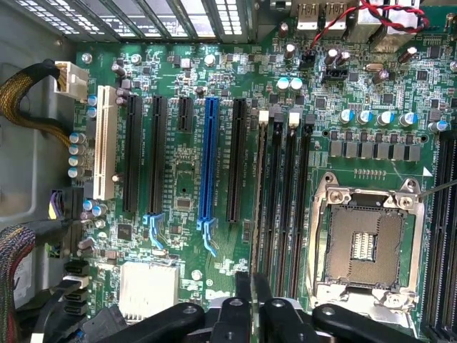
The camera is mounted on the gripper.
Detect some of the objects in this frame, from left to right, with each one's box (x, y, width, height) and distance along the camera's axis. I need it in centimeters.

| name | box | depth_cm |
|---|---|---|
| cylindrical capacitor | [68, 167, 16, 12] | 22.0 |
| cylindrical capacitor | [69, 144, 16, 11] | 21.9 |
| white expansion slot | [93, 86, 25, 114] | 20.8 |
| cylindrical capacitor | [111, 64, 15, 14] | 21.1 |
| black expansion slot | [123, 94, 20, 119] | 21.4 |
| black expansion slot | [149, 95, 19, 120] | 20.9 |
| blue expansion slot | [197, 97, 22, 159] | 20.6 |
| black expansion slot | [226, 98, 21, 125] | 20.4 |
| cylindrical capacitor | [276, 77, 13, 14] | 19.8 |
| cylindrical capacitor | [283, 44, 13, 16] | 19.3 |
| cylindrical capacitor | [324, 49, 14, 17] | 19.0 |
| cylindrical capacitor | [335, 51, 16, 15] | 18.8 |
| cylindrical capacitor | [338, 109, 15, 15] | 19.3 |
| cylindrical capacitor | [356, 110, 17, 15] | 19.2 |
| cylindrical capacitor | [372, 69, 18, 15] | 18.6 |
| cylindrical capacitor | [376, 111, 18, 15] | 19.0 |
| cylindrical capacitor | [398, 46, 19, 18] | 18.2 |
| cylindrical capacitor | [398, 112, 20, 14] | 18.8 |
| cylindrical capacitor | [428, 121, 20, 12] | 18.5 |

